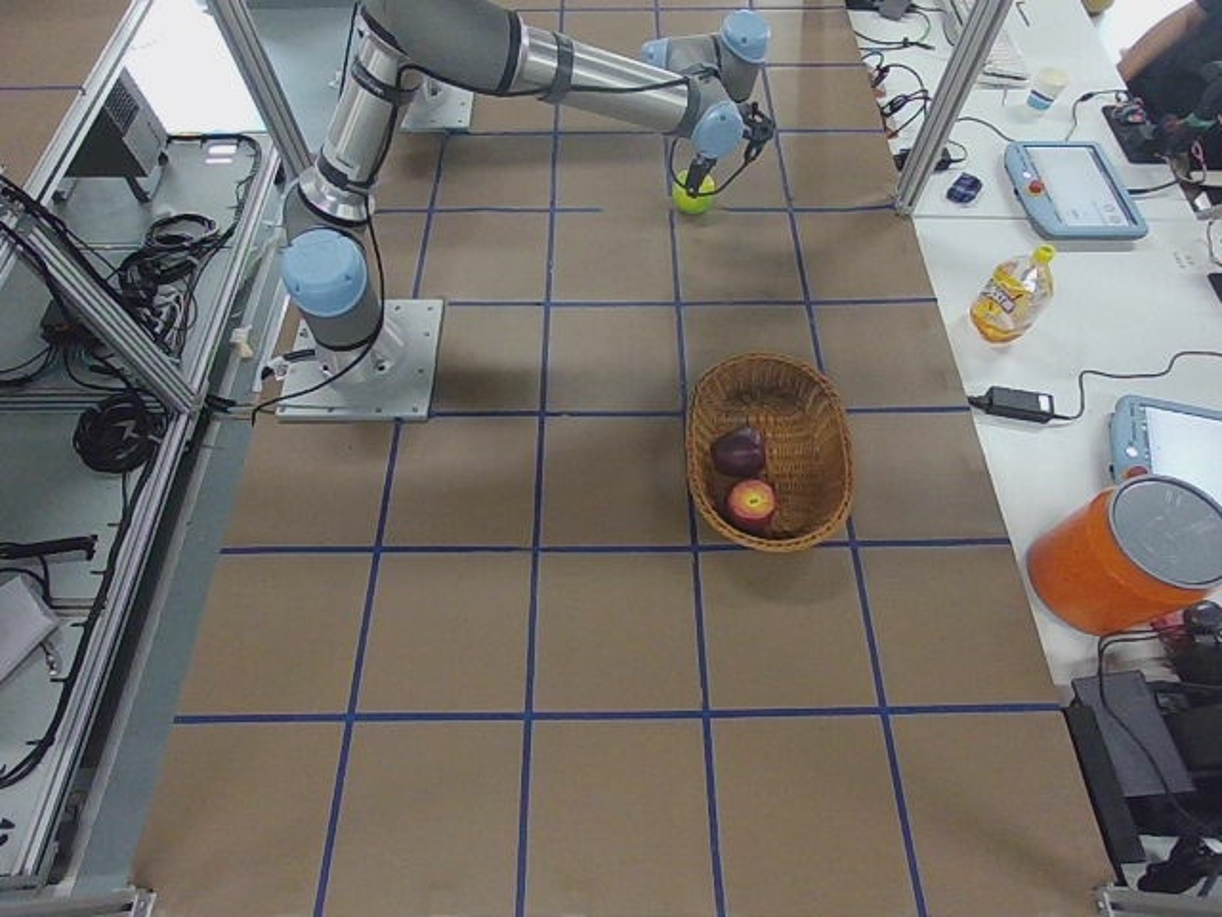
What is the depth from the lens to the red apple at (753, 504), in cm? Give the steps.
Real size ≈ 7.1 cm
Opposite edges: (728, 504), (778, 504)
Size in the image = 778 − 728 = 50 px
Focal length ≈ 700 px
Depth = focal length × real size ÷ size in the image = 700 × 7.1 ÷ 50 = 99.4 cm
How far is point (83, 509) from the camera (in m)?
1.837
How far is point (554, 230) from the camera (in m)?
1.393
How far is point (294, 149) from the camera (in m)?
1.264
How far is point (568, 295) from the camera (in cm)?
130.9
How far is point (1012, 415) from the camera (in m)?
1.262
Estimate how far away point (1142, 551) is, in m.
0.917
